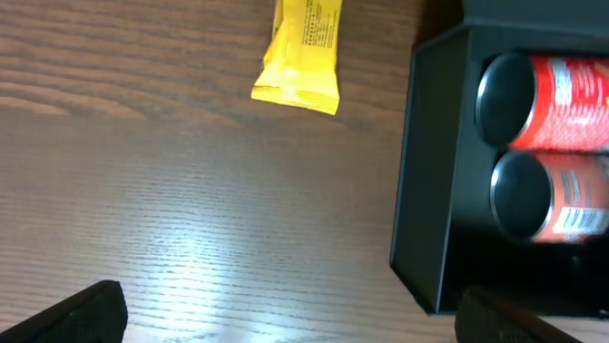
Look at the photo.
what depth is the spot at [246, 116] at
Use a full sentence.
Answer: From where the picture was taken, the spot at [246, 116] is about 0.287 m away.
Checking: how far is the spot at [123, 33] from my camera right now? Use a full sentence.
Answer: The distance from the camera to the spot at [123, 33] is 0.270 m.
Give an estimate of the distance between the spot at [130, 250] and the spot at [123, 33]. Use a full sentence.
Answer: As the crow flies, the spot at [130, 250] to the spot at [123, 33] is 0.172 m.
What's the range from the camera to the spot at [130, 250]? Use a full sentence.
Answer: The picture puts the spot at [130, 250] at a depth of 0.294 m.
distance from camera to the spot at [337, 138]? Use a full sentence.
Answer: The depth at the spot at [337, 138] is 0.296 m.
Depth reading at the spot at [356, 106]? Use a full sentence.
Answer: The distance from the camera to the spot at [356, 106] comes out to 0.293 m.
